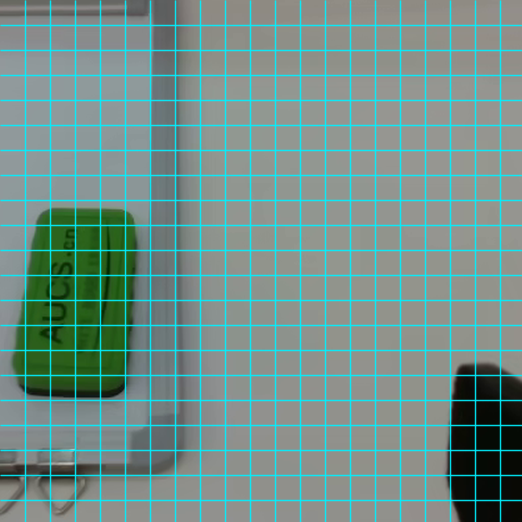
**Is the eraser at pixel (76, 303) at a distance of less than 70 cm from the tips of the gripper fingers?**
Yep.

